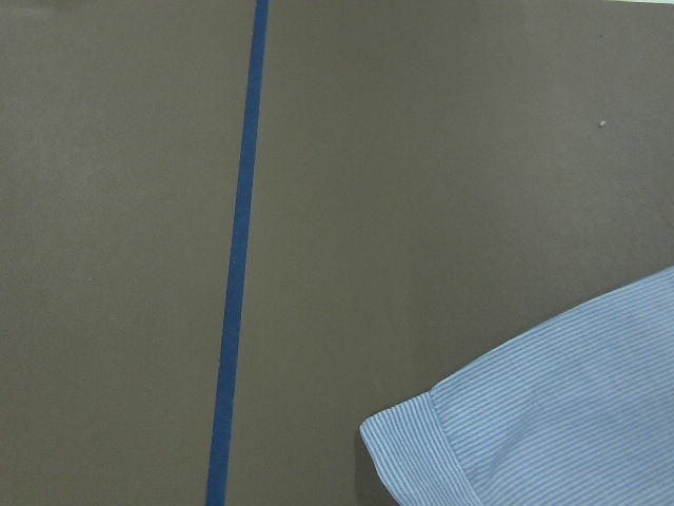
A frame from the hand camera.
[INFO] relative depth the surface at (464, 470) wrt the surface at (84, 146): -7.2 centimetres.
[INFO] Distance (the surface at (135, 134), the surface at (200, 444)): 20.8 centimetres.
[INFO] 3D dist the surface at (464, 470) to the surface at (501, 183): 18.3 centimetres.
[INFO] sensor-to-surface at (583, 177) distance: 33.5 centimetres.
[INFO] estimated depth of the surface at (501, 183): 33.1 centimetres.
